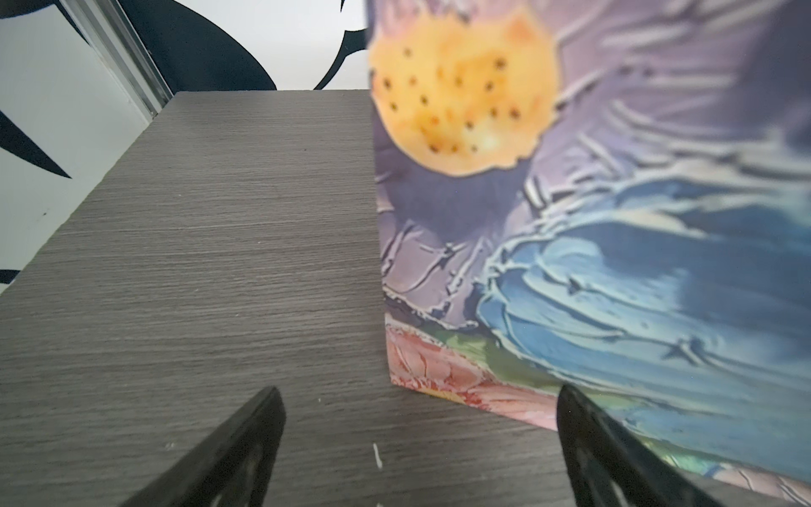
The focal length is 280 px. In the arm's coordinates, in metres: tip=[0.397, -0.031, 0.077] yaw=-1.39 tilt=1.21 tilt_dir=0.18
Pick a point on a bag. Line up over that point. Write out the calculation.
Bag: pixel (615, 263)
Going straight down, the gripper lands at: (408, 444)
Offset right in the image ~ 0.050 m
Offset up in the image ~ 0.016 m
Image right, in the arm's axes = (cos(yaw), sin(yaw)) = (cos(-1.39), sin(-1.39)) = (0.180, -0.984)
Image up, in the arm's axes = (-sin(yaw), cos(yaw)) = (0.984, 0.180)
Move = offset right * image right + offset up * image up = 0.050 * (0.180, -0.984) + 0.016 * (0.984, 0.180) = (0.025, -0.046) m
New position = tip + move = (0.397, -0.031) + (0.025, -0.046) = (0.422, -0.077) m
Distance to move = sqrt(0.025**2 + (-0.046)**2) = 0.052 m
Lined up already (within 0.02 m)? 0.052 >= 0.02, so no
